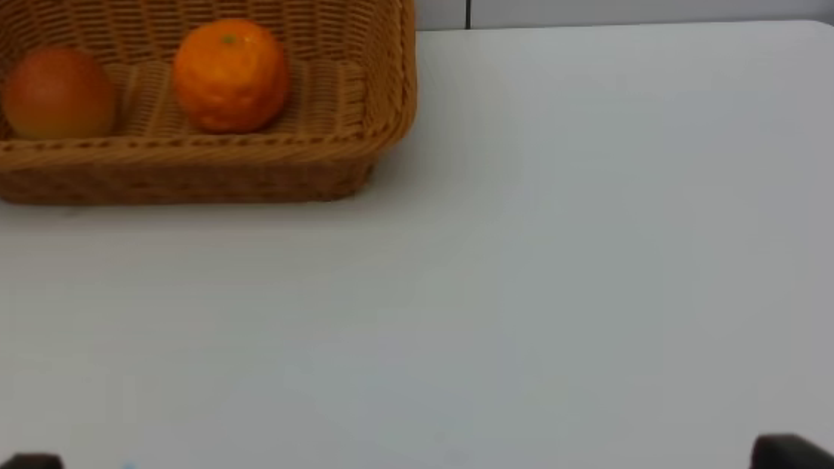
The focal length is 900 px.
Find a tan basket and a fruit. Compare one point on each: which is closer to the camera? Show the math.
Tan basket: at (343, 20), depth ≈ 62.8 cm
Fruit: at (232, 70), depth ≈ 55.0 cm
Compare the depths: 55.0 < 62.8
Answer: fruit
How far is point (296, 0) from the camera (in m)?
0.619
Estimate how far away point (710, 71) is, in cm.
62.5
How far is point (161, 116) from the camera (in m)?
0.601
